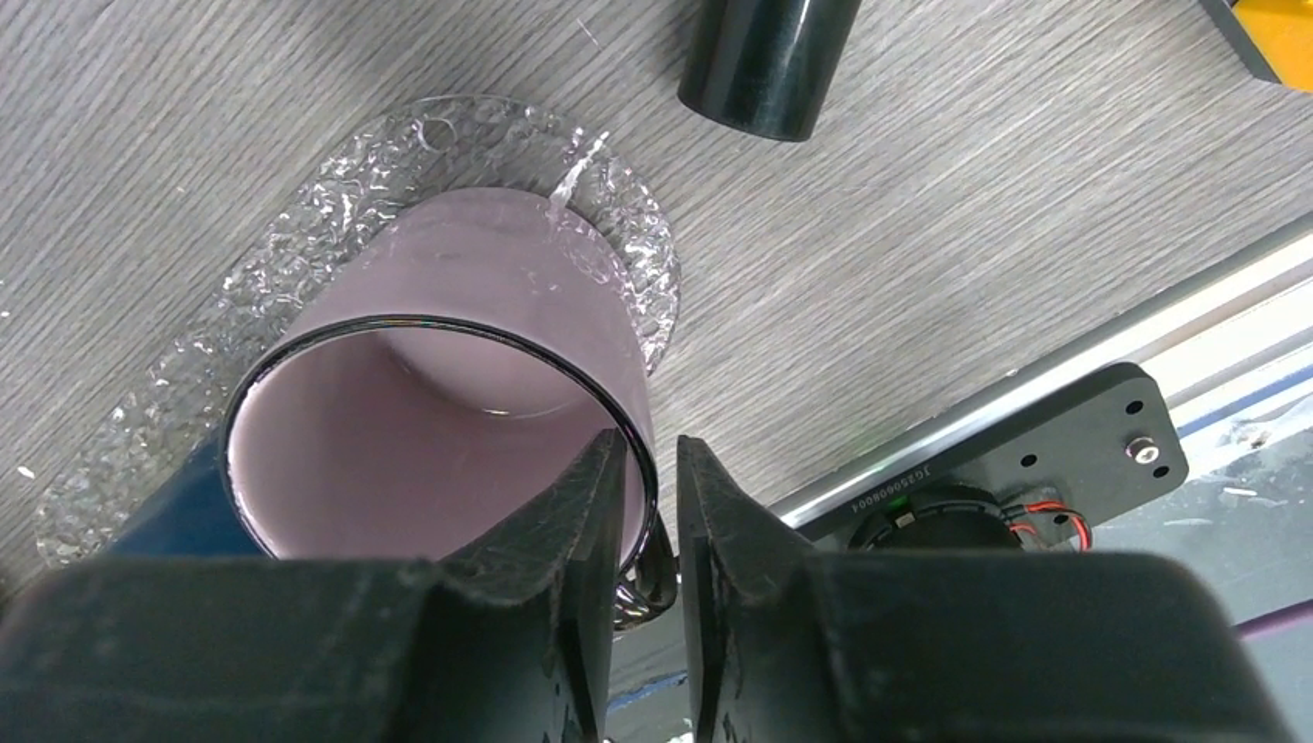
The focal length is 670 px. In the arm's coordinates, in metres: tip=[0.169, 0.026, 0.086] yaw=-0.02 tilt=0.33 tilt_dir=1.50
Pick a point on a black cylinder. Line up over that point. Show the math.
Black cylinder: pixel (768, 42)
Spot straight below the gripper: (646, 449)
Gap right in the image ~ 0.027 m
Gap up in the image ~ 0.078 m
Image right, in the arm's axes = (cos(yaw), sin(yaw)) = (cos(-0.02), sin(-0.02)) = (1.000, -0.020)
Image up, in the arm's axes = (-sin(yaw), cos(yaw)) = (0.020, 1.000)
Move = gap right * image right + gap up * image up = 0.027 * (1.000, -0.020) + 0.078 * (0.020, 1.000) = (0.029, 0.077) m
Target = tip + move = (0.169, 0.026) + (0.029, 0.077) = (0.198, 0.103) m
Length of the move = sqrt(0.029**2 + 0.077**2) = 0.082 m
Lined up before moving (within 0.02 m)? 0.082 >= 0.02, so no
